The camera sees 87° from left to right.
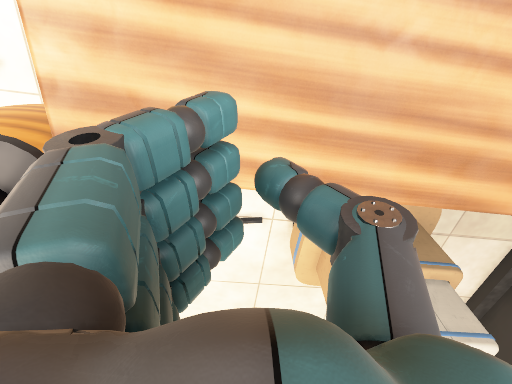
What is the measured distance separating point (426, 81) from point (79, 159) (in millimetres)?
294

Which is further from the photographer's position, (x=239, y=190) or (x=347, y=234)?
(x=239, y=190)

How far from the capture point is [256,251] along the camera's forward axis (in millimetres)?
1373

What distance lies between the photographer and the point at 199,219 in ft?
0.496

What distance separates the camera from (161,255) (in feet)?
0.418

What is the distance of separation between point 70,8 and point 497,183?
46.7 centimetres

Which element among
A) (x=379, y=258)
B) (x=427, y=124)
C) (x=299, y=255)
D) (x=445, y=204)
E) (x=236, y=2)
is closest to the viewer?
(x=379, y=258)

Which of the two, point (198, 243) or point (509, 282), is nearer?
point (198, 243)

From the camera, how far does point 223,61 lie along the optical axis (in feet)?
0.795

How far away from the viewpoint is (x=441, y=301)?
2.448 ft

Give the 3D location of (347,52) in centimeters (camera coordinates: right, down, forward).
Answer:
(8.1, -12.4, 24.2)

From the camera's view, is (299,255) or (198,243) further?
(299,255)

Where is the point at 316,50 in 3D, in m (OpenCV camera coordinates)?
(0.053, -0.125, 0.240)

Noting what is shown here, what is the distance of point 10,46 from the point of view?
868 millimetres

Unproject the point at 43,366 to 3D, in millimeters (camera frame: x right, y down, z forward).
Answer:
(-26, 21, 33)

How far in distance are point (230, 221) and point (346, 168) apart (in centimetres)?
17.3

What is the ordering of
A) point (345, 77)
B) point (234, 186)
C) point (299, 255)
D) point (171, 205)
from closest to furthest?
point (171, 205) → point (234, 186) → point (345, 77) → point (299, 255)

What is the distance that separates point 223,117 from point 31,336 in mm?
115

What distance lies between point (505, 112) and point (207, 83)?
0.300 m

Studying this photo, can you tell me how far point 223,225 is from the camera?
167 millimetres

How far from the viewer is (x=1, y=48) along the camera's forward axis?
2.854 feet

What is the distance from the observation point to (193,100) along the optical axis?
129 mm

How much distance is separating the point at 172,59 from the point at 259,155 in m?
0.121
